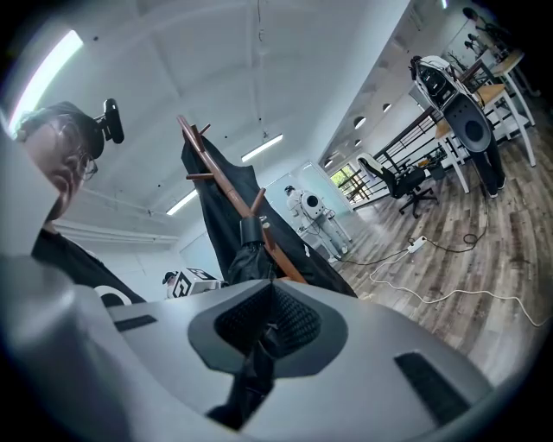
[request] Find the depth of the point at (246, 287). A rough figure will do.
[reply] About 9 centimeters.
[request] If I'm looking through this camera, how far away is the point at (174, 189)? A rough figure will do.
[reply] About 307 centimeters.
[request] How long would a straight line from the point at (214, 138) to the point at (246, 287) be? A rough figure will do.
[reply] About 366 centimeters.
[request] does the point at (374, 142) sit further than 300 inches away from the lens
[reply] No.
